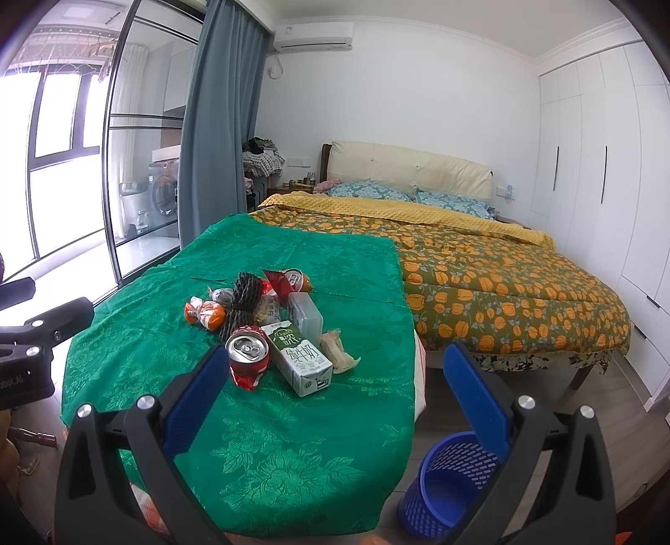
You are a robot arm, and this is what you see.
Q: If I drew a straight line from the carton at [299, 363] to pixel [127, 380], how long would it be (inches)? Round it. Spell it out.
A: ten inches
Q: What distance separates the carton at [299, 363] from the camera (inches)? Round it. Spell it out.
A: twelve inches
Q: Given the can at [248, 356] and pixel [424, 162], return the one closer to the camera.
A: the can at [248, 356]
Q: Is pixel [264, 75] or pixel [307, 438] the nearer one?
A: pixel [307, 438]
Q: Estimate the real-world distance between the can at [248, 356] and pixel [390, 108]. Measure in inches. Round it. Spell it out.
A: one hundred two inches
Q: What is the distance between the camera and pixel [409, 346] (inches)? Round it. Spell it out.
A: fifteen inches
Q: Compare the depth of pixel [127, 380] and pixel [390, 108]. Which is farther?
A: pixel [390, 108]
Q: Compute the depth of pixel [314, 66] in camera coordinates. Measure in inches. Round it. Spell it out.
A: eighty inches
